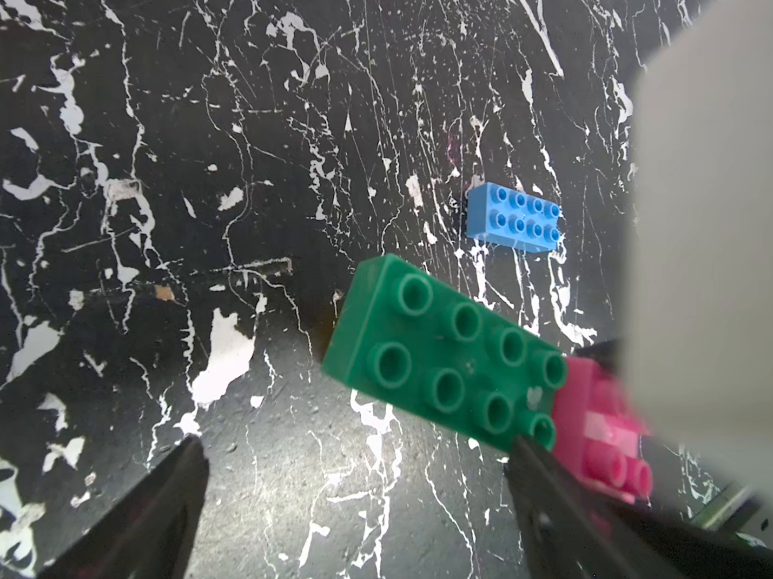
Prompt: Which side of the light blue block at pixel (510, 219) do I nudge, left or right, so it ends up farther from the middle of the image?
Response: Left.

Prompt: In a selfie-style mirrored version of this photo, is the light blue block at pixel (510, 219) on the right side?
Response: No.

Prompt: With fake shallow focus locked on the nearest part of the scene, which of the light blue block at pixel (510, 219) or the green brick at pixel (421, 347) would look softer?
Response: The light blue block.

